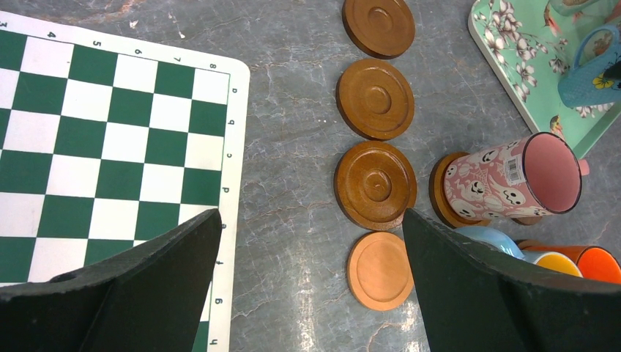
Q: Which horizontal direction in the frame leads the pink patterned cup to the brown coaster at <373, 91>?
A: Left.
Q: Is the pink patterned cup too big across to fit between gripper fingers set to 50 mm? Write 1 for yes and 0 for no.
A: 1
Q: Is the brown coaster at <373, 91> under 200 mm across? Write 1 for yes and 0 for no.
A: 1
Q: To get the brown coaster at <373, 91> to the pink patterned cup, which way does it have to go in the frame: down or up?
A: Down.
